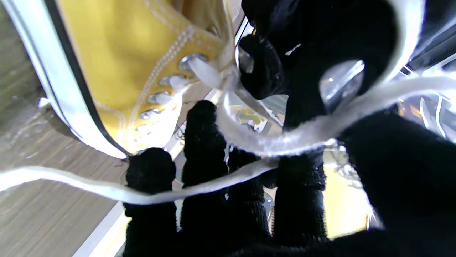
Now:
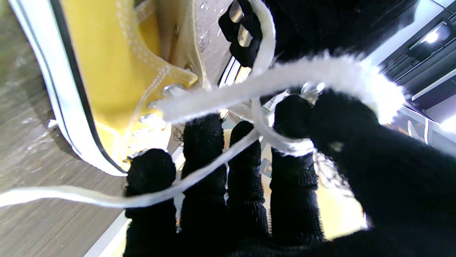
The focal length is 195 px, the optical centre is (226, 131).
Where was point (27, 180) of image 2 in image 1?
[23, 166]
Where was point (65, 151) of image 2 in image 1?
[62, 133]
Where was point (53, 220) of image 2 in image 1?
[58, 203]
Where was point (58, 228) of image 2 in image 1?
[64, 210]
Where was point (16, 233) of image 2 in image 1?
[19, 219]
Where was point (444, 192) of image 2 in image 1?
on the gripper
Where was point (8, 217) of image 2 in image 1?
[6, 205]
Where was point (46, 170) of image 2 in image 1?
[43, 155]
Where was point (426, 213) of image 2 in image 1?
on the gripper
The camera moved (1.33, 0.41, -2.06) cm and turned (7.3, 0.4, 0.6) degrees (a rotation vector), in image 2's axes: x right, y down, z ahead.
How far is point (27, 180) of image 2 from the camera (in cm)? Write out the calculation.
Match in image 1: (23, 166)
Lens distortion: small
Without the rotation = (23, 166) rotated by (-7.3, -0.4, -0.6) degrees = (14, 195)
Shift in y = 195 - 180 = 15 px
Pixels from centre = 195 - 131 = 64 px
Depth = (focal length × move down - pixels from centre × move ahead) / shift = (195 × 0.41 - 64 × (-2.06)) / 15 = (79.95 - (-131.84)) / 15 = 211.79 / 15 = 14.1 cm
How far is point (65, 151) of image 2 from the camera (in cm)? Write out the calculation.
Match in image 1: (62, 133)
Lens distortion: small
Without the rotation = (62, 133) rotated by (-7.3, -0.4, -0.6) degrees = (58, 160)
Shift in y = 160 - 151 = 9 px, too small to triangulate
Depth ≈ 15.4 cm
